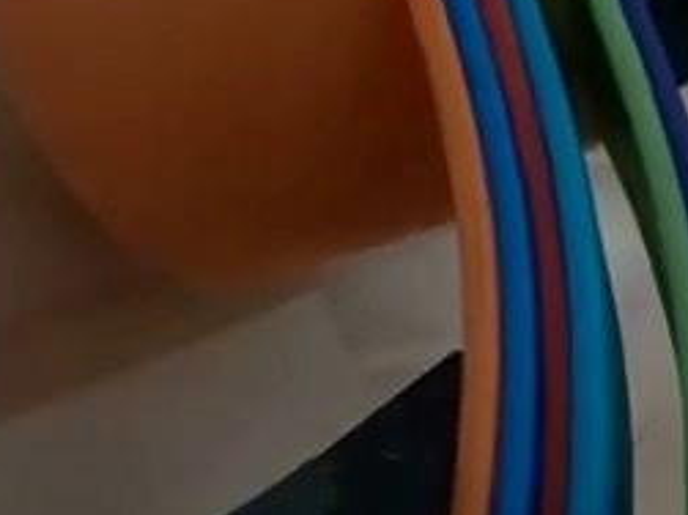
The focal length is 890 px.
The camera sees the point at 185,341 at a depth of 16.3 cm.
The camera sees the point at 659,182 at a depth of 8.2 cm.
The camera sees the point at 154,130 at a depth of 11.1 cm.
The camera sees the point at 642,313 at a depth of 27.2 cm.
